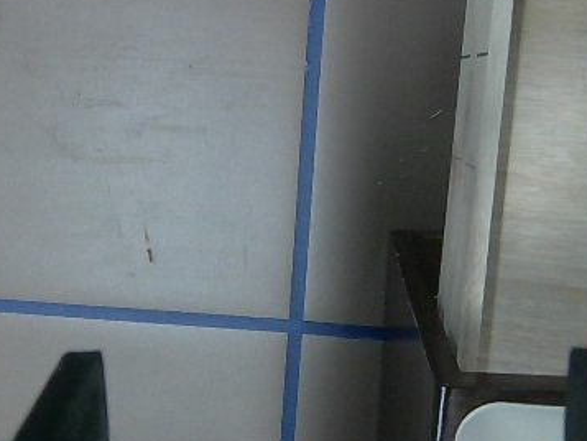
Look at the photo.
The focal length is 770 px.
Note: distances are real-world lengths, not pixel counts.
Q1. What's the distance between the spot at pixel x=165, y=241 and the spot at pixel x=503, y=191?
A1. Roughly 241 mm in a straight line.

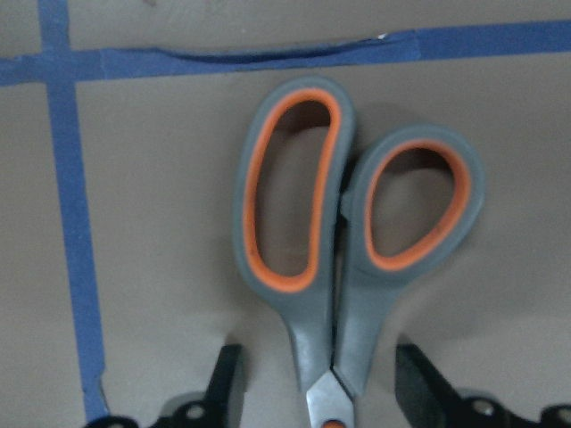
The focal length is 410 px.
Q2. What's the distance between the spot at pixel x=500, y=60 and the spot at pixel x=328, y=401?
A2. Roughly 128 mm in a straight line.

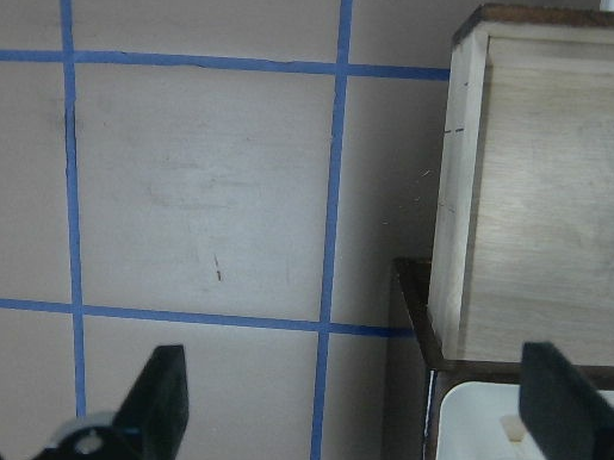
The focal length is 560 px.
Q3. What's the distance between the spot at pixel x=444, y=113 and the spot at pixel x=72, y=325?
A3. Roughly 404 mm in a straight line.

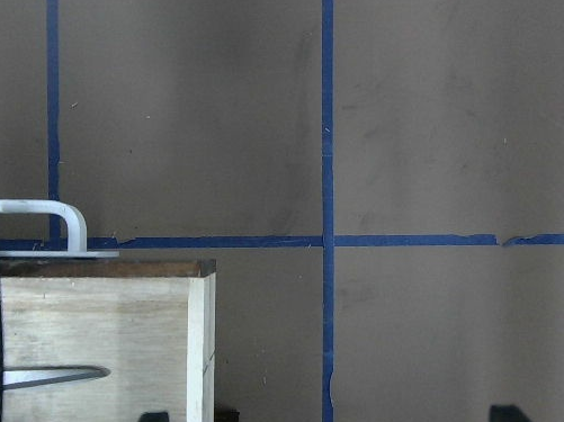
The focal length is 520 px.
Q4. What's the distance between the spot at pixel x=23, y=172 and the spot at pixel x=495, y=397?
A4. Roughly 476 mm in a straight line.

